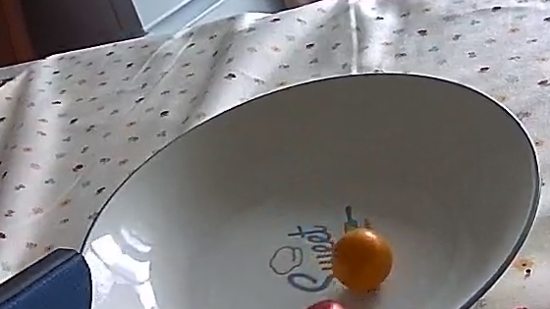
**Question:** In image coordinates, is the white bowl seen at (x=205, y=250) located right or left of the small orange fruit seen at (x=363, y=259)?
1) right
2) left
**Answer:** 2

**Question:** Is the small orange fruit seen at (x=363, y=259) too wide to fit between gripper fingers opened all the way to 5 cm?
1) No
2) Yes
**Answer:** 1

